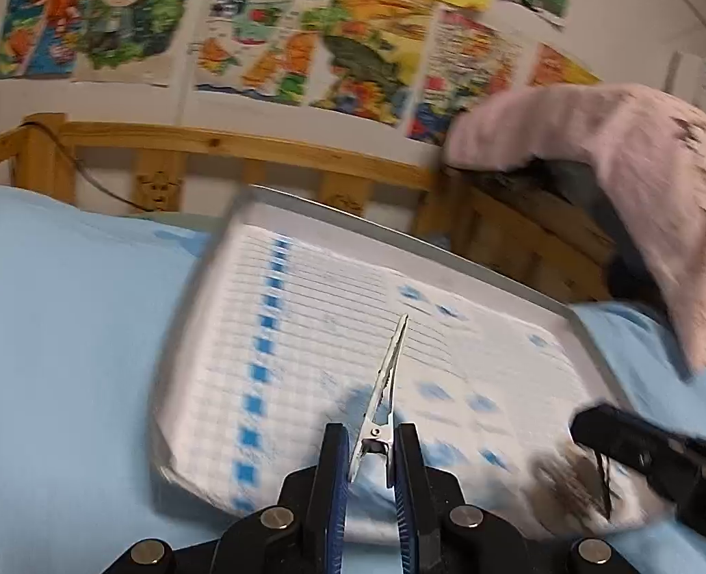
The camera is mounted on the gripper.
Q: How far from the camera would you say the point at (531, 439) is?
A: The point at (531, 439) lies at roughly 26.2 centimeters from the camera.
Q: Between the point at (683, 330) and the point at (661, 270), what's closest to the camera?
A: Looking at the point at (683, 330) and the point at (661, 270), what sits nearer the lens is the point at (683, 330).
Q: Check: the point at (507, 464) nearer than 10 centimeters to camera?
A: no
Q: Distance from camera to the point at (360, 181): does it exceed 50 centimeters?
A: yes
